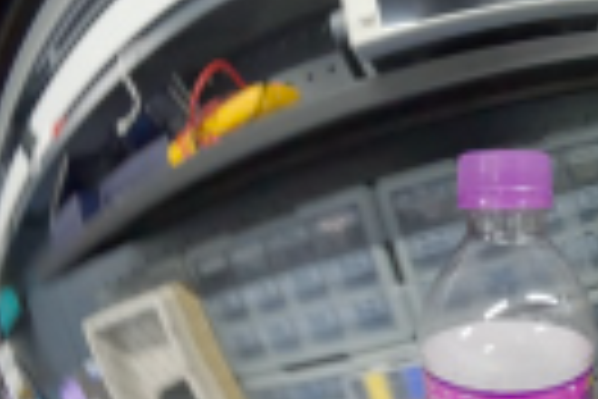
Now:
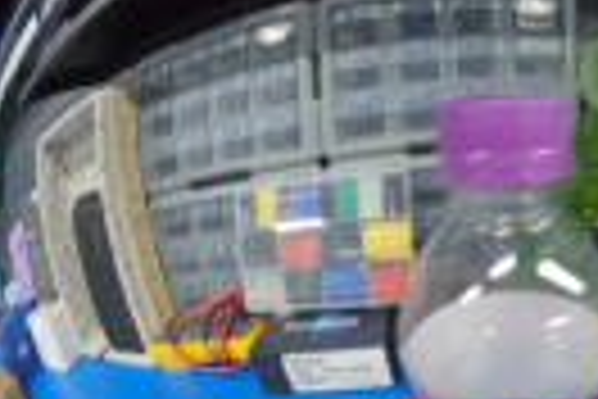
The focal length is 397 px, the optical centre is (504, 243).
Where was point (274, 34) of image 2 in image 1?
[337, 224]
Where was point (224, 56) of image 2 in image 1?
[287, 248]
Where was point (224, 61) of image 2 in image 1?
[289, 252]
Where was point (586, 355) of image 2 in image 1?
moved
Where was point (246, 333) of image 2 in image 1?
out of view
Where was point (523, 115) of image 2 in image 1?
moved
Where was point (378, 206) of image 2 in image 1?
hidden
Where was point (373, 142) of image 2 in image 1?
hidden
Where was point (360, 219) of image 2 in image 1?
hidden
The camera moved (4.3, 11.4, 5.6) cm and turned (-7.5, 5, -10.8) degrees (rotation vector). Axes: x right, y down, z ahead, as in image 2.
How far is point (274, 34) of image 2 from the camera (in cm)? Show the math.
Same point in image 1: (337, 224)
Lens distortion: too large to triangulate
Estimated depth ≈ 32.4 cm
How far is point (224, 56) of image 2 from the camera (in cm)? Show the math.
Same point in image 1: (287, 248)
Lens distortion: too large to triangulate
Estimated depth ≈ 31.9 cm
